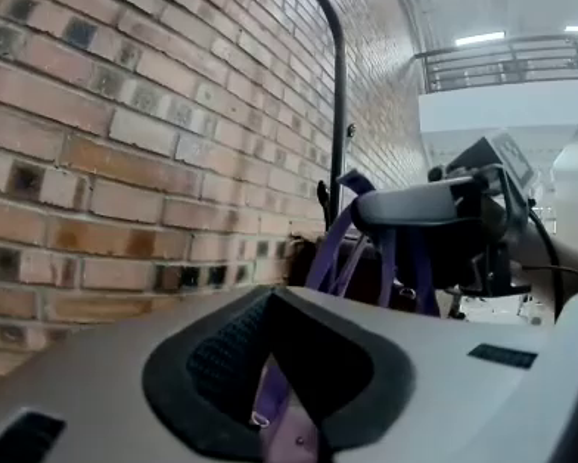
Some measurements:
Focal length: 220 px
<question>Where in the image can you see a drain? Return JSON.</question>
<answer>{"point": null}</answer>
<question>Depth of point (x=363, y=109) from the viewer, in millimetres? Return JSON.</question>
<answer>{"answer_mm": 1024}</answer>
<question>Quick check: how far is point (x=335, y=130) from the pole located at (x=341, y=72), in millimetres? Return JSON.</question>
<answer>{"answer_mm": 123}</answer>
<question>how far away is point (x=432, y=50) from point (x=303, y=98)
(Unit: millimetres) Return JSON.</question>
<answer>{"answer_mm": 4323}</answer>
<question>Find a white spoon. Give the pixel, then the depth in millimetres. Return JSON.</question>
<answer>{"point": null, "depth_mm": null}</answer>
